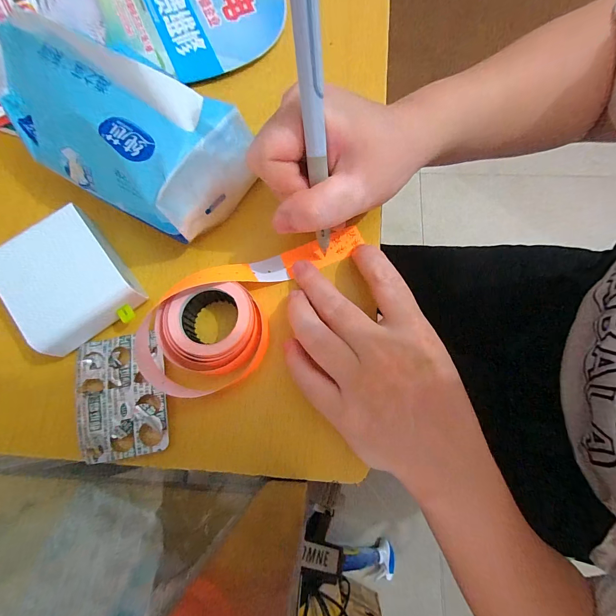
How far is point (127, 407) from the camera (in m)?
0.20
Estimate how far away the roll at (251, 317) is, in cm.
21.4
